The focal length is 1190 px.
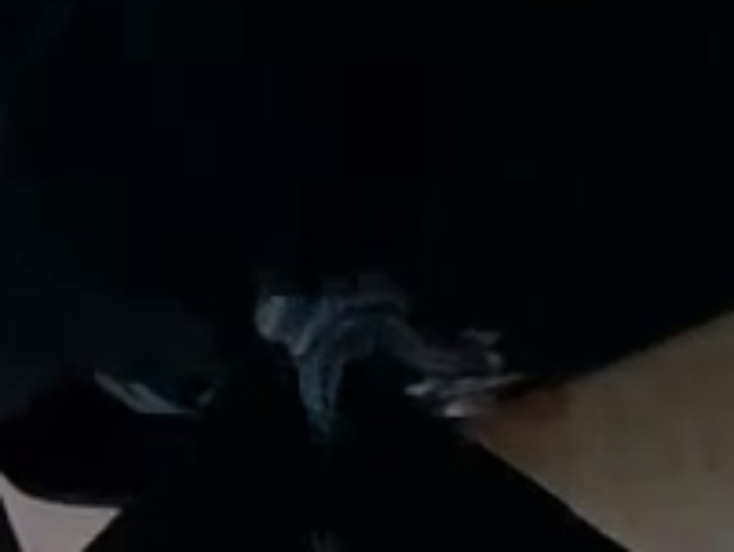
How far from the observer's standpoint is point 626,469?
0.729 ft

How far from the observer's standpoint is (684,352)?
22.1cm

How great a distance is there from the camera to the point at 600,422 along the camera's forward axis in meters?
0.23

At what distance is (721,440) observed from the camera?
0.21m
